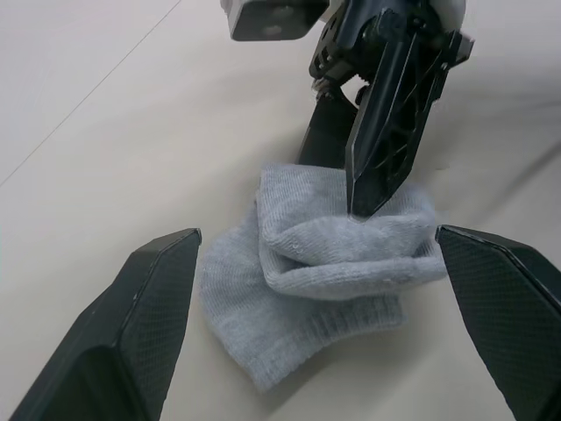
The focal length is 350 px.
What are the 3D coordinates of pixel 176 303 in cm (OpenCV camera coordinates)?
(-2.4, 2.2, 8.1)

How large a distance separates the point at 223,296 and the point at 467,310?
0.333 ft

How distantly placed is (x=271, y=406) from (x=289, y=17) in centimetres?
16.7

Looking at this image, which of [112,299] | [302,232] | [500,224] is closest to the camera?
[112,299]

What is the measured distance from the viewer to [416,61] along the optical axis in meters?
0.14

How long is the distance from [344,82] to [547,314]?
14.9cm

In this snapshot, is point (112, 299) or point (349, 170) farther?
point (349, 170)

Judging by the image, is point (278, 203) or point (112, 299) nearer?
point (112, 299)

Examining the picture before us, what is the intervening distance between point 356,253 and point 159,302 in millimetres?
75

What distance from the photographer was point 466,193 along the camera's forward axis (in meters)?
0.20

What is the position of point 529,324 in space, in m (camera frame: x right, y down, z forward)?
(0.048, 0.022, 0.064)

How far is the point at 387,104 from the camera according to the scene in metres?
0.13

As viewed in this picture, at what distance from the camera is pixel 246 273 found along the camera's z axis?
0.16 m

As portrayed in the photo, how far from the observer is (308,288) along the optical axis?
122 millimetres

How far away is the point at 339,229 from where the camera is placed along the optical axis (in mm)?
129

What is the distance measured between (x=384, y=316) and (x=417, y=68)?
0.10m

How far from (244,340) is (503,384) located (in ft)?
0.32

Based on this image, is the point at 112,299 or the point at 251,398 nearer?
the point at 112,299

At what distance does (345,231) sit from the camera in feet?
0.42

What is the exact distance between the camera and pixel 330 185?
15.1cm

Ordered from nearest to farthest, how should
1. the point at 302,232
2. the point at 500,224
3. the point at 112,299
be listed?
the point at 112,299
the point at 302,232
the point at 500,224

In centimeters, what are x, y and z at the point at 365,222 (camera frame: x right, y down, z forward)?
(3.3, 0.5, 13.4)

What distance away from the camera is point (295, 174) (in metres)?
0.15
